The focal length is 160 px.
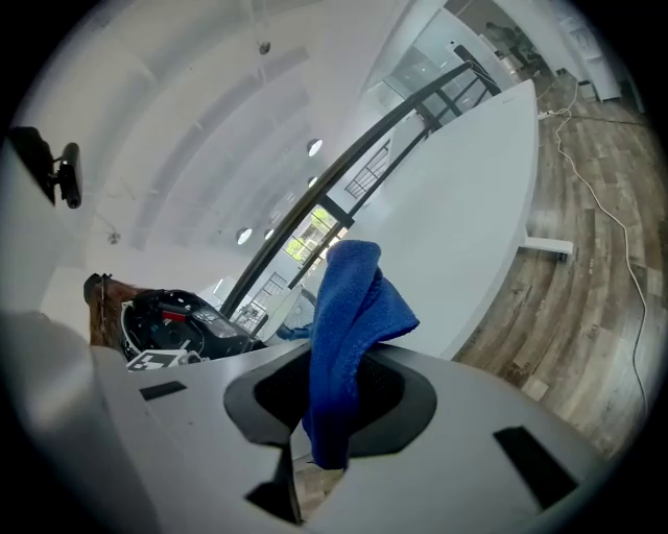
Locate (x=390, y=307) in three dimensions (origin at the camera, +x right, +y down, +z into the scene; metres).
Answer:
(0.035, 0.026, 0.094)

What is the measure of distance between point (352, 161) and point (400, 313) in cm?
90.5

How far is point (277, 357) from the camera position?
78mm

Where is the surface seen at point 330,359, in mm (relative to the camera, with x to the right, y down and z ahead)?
(-2, 56, 85)

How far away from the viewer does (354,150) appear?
0.747 metres

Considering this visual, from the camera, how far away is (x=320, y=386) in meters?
0.083

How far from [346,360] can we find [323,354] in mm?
14

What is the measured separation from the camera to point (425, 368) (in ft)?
0.205

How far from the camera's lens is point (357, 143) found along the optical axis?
2.446ft

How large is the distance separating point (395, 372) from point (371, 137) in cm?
104.8

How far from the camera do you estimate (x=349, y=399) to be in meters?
0.080

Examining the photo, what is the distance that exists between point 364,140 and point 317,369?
102.5 cm

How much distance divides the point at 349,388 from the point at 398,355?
0.116 feet

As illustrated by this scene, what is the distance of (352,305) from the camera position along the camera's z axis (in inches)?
3.65

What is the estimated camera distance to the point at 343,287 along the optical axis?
9.6 cm

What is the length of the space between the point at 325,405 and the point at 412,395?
0.064m

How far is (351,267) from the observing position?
102mm

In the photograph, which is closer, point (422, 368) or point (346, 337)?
point (422, 368)

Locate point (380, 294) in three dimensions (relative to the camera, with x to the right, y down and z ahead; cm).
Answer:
(2.9, 1.9, 9.8)
